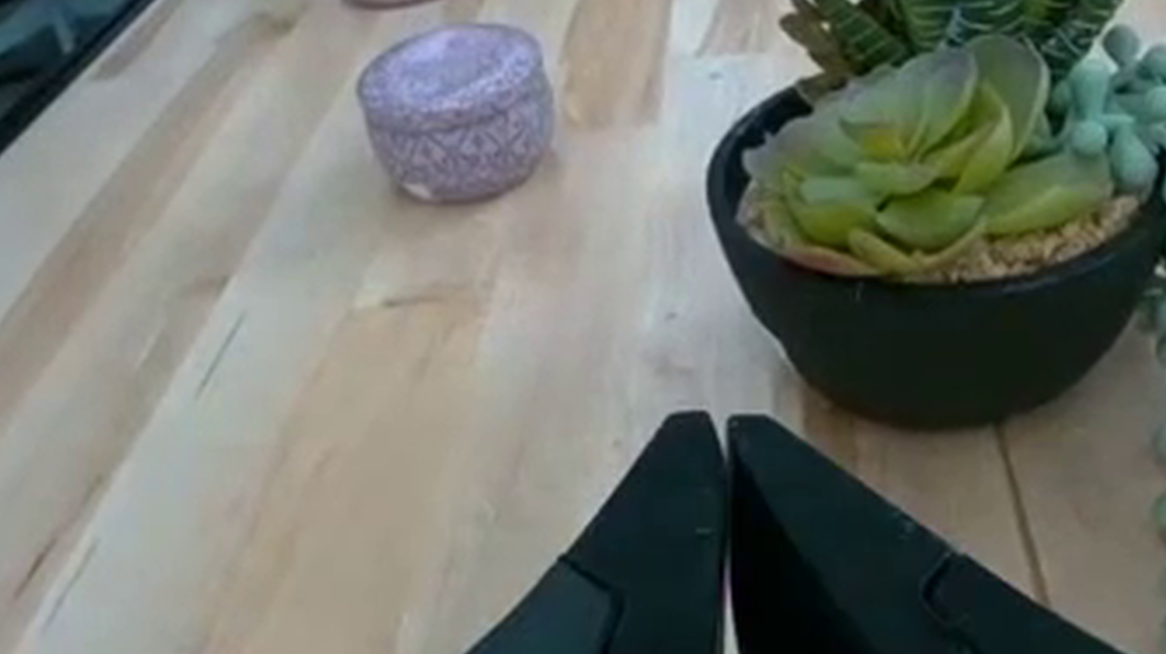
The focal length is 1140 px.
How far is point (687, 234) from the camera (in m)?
0.34
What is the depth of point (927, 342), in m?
0.23
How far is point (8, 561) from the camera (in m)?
0.28
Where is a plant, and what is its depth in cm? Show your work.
Position in the image: (892, 179)
Endpoints: (759, 217), (1043, 122)
Span in pixels = √((1043 - 759)² + (217 - 122)²) = 299 px
Real span ≈ 5.8 cm
Distance = focal length × real span / span in pixels = 1140 × 5.8 / 299 = 22.1 cm
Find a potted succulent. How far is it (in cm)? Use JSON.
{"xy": [969, 196], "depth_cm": 22.0}
